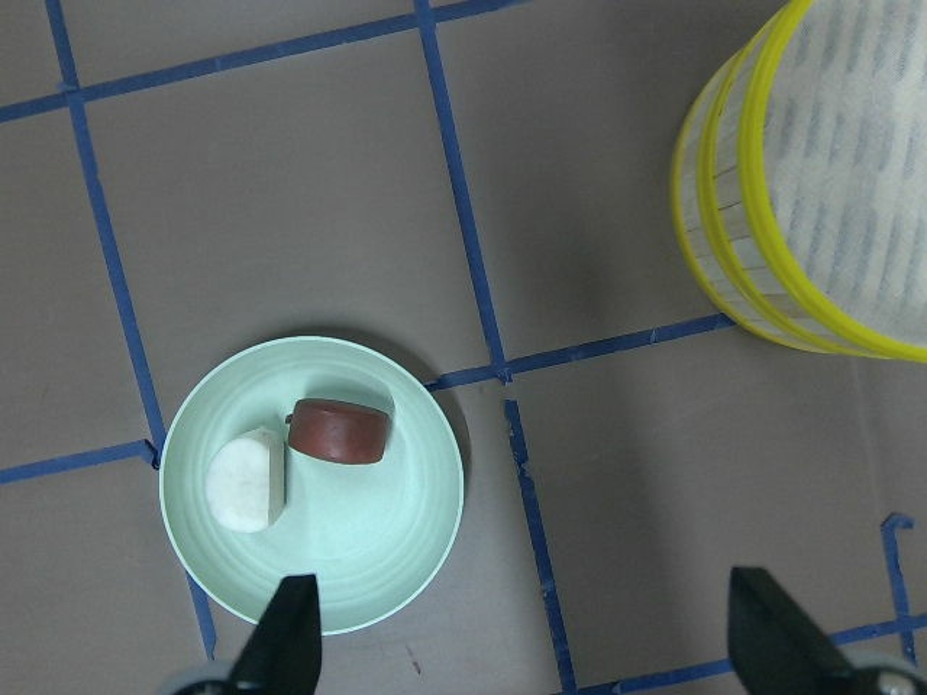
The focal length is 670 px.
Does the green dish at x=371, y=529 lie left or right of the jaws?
left
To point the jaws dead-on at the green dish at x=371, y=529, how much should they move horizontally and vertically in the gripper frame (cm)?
left by 8.1 cm; down by 10.2 cm
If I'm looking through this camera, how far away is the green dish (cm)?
46.8 cm
